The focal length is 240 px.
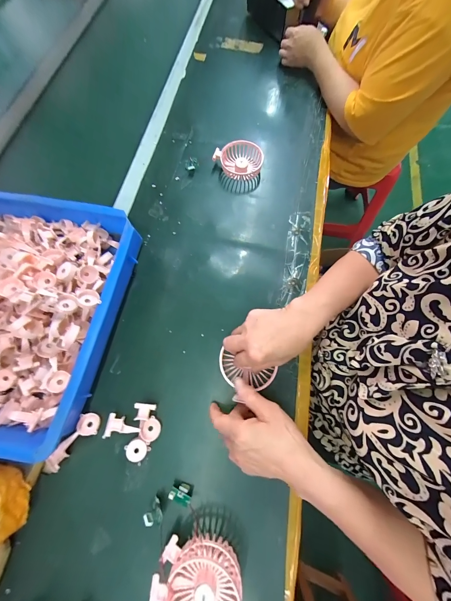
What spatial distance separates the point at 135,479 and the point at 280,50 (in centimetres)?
94.6

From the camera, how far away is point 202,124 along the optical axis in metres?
0.843

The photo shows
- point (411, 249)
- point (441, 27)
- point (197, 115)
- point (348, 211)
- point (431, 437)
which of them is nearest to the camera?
point (431, 437)

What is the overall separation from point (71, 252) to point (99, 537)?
0.415 m

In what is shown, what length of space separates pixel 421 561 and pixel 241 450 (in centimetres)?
20.3

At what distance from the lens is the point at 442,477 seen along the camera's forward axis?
0.201m

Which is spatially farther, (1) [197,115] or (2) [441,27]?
(1) [197,115]

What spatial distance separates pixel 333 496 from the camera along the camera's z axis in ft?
0.964

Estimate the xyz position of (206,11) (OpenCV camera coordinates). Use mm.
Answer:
(-62, -959, 685)

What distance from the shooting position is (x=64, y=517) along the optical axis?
14.86 inches

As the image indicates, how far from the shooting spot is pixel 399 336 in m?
0.273

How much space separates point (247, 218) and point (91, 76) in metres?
1.551

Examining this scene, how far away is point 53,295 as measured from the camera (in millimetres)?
354

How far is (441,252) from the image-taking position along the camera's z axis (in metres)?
0.235

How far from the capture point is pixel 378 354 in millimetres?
272

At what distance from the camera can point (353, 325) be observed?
13.93 inches

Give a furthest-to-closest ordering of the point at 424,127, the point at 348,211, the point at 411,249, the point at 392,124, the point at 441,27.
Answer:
1. the point at 348,211
2. the point at 424,127
3. the point at 392,124
4. the point at 441,27
5. the point at 411,249

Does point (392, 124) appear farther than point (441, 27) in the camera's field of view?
Yes

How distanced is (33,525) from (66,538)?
0.052m

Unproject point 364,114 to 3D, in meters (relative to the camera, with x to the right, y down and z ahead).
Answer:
(0.292, -0.393, 0.448)

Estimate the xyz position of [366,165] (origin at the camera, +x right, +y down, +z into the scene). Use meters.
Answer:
(0.400, -0.389, 0.626)

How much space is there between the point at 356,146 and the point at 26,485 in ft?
2.987

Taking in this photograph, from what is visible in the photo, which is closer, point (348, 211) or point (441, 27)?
point (441, 27)
